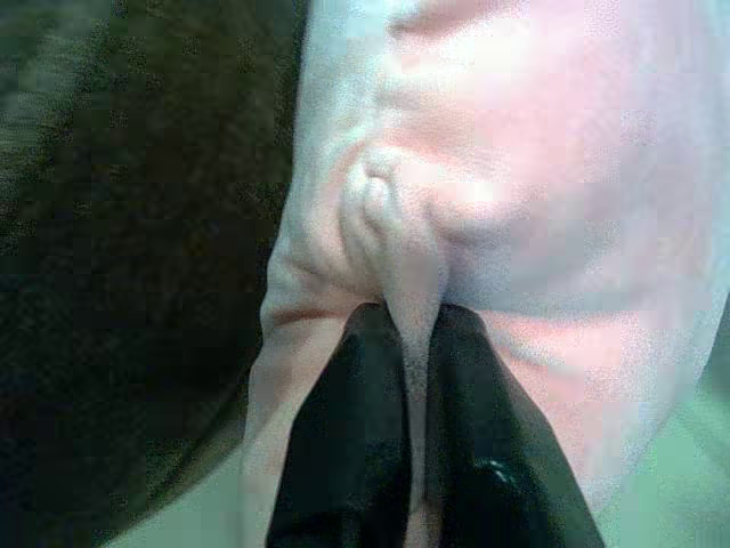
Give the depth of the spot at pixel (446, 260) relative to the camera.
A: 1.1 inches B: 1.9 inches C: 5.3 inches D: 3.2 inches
D
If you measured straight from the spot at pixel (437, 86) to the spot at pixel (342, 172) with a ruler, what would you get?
1.0 inches.
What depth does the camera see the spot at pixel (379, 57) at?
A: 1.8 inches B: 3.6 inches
B
